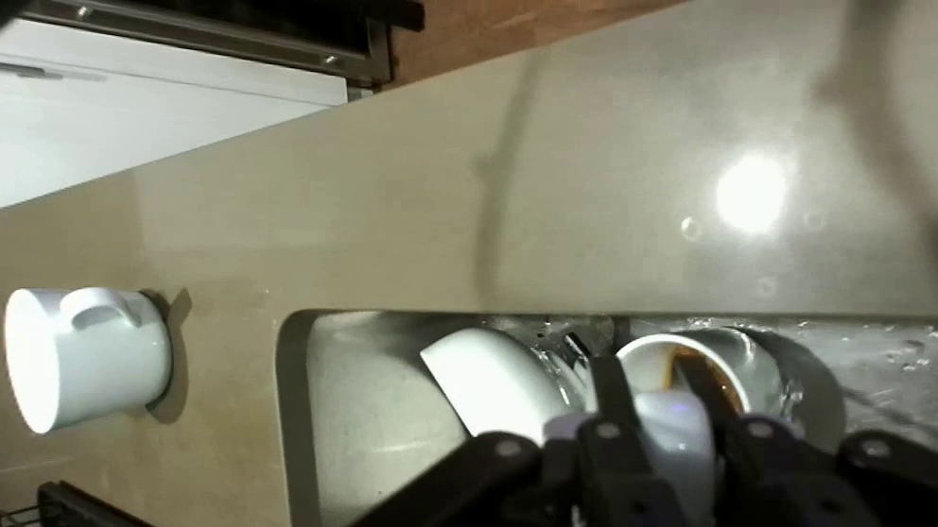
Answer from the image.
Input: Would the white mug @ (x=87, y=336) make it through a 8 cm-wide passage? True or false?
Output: False
